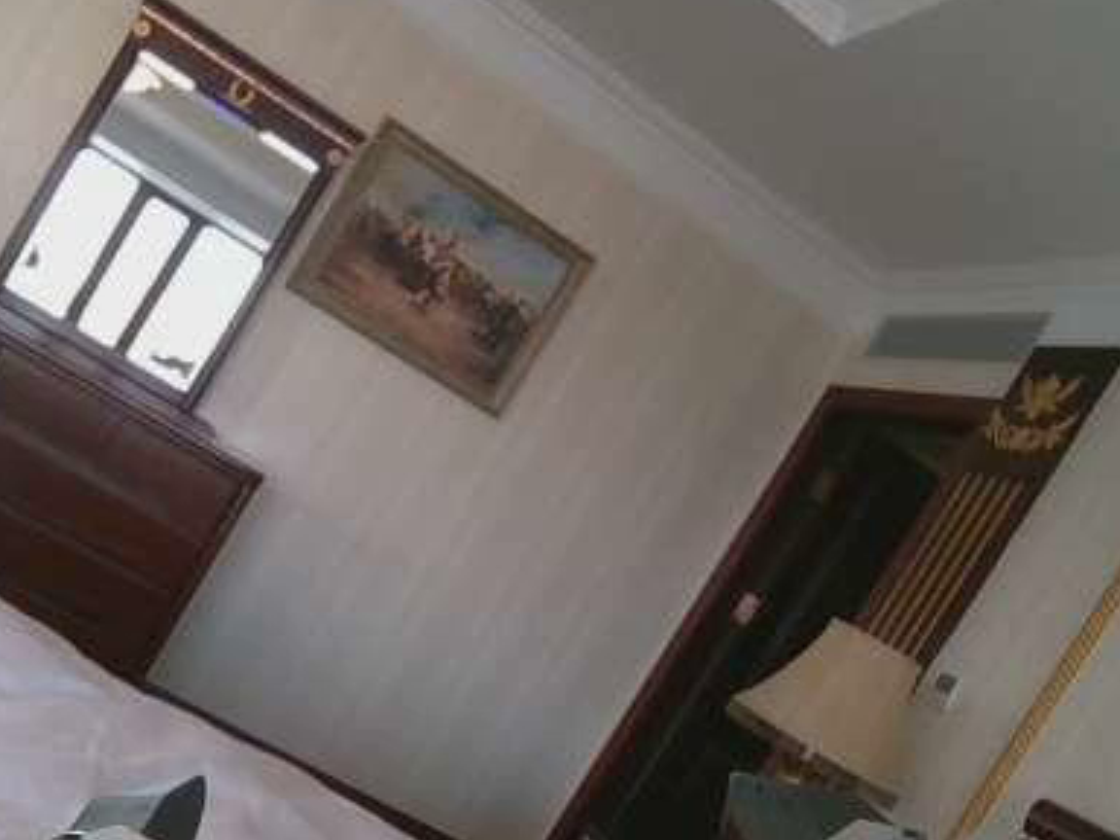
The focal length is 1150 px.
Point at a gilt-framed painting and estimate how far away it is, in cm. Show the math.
Location: (424, 258)
Edges: (334, 199), (549, 334)
Apparent size = sqrt((549 - 334)^2 + (334 - 199)^2) = 254 px
Actual size: about 79.0 cm
Depth = focal length * actual size / apparent size = 1150 * 79.0 / 254 = 357.7 cm
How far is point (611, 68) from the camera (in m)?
3.482
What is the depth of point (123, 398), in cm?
297.7
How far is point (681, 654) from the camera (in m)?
3.811
